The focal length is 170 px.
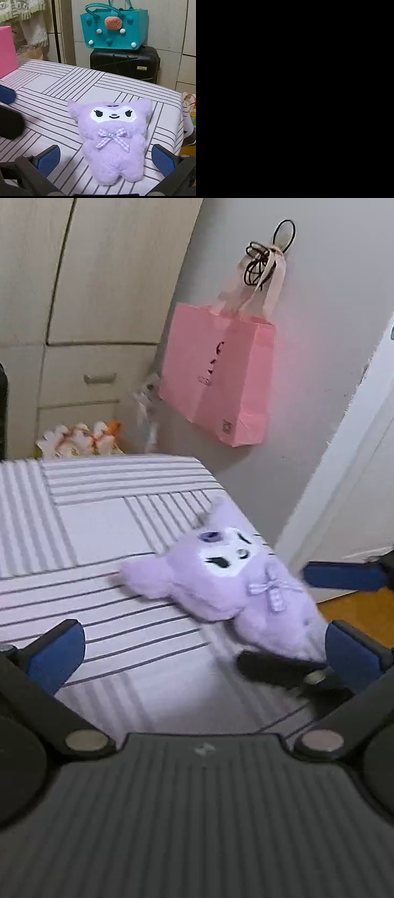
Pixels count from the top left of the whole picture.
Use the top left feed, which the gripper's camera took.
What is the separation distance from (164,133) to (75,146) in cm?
10.9

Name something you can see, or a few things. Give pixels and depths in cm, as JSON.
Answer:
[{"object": "black suitcase", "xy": [126, 63], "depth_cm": 79.5}, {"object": "purple plush toy", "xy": [115, 140], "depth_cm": 14.6}, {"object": "striped bed", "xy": [39, 97], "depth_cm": 27.0}, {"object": "teal handbag", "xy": [115, 31], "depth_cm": 76.5}]

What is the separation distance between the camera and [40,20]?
113.5 cm

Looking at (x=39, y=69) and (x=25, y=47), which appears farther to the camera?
(x=25, y=47)

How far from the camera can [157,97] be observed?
0.260 m

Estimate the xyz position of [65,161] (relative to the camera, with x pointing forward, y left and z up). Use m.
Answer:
(0.165, 0.034, -0.065)

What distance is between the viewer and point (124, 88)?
284 mm

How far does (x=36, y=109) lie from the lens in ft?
0.789

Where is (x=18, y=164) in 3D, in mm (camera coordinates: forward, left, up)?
(81, 44, -35)

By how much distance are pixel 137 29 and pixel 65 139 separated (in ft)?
2.237

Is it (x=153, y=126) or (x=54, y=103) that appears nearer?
(x=153, y=126)

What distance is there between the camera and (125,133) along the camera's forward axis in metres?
0.154

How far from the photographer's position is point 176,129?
0.668 feet

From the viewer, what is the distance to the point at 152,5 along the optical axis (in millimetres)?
789

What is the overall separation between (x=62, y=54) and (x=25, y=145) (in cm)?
120.3

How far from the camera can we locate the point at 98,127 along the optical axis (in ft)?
0.532

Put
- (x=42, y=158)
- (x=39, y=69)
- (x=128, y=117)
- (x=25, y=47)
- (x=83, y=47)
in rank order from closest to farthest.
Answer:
(x=42, y=158) → (x=128, y=117) → (x=39, y=69) → (x=83, y=47) → (x=25, y=47)

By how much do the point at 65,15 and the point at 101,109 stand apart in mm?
1178
